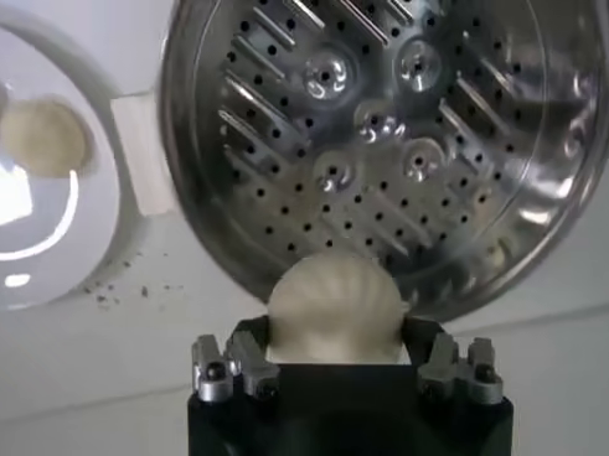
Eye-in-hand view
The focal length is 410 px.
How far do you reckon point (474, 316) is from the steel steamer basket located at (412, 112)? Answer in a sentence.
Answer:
I get 0.364 m.
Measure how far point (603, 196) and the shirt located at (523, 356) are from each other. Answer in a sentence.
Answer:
No shirt in view, so I can't say.
